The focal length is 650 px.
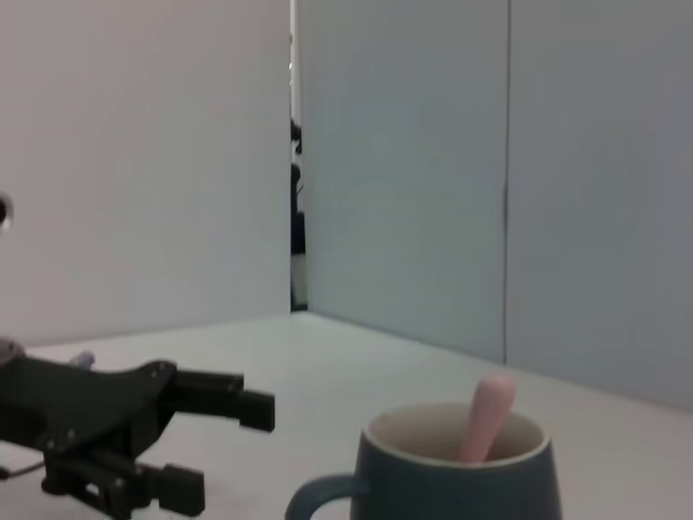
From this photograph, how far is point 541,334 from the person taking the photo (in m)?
0.66

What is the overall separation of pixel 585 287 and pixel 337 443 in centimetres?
28.7

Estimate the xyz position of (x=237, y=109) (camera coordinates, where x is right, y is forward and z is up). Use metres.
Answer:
(-0.162, 0.915, 0.211)

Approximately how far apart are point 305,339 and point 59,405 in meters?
0.53

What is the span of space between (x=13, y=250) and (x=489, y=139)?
554 millimetres

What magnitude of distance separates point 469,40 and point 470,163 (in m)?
0.13

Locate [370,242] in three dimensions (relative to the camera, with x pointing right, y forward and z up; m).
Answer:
(0.023, 0.875, 0.026)

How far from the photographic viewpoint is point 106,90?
807 millimetres

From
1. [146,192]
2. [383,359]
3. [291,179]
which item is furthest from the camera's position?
[291,179]

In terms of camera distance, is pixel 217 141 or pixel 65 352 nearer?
pixel 65 352

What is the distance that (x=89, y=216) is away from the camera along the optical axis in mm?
810

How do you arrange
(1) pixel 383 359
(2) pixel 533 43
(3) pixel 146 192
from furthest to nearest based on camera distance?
(3) pixel 146 192 > (1) pixel 383 359 > (2) pixel 533 43

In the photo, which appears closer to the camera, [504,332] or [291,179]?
[504,332]

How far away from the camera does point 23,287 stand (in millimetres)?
774

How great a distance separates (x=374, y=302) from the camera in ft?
2.88

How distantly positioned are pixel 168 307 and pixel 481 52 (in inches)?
20.03

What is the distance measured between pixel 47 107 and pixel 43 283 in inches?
8.10

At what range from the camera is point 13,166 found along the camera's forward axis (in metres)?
0.76

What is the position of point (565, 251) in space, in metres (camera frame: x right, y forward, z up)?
(0.203, 0.632, 0.009)

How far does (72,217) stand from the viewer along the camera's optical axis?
79.9 centimetres

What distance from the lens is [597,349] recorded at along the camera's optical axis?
613 mm

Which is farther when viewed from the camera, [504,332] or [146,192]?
[146,192]

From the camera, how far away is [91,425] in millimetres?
292
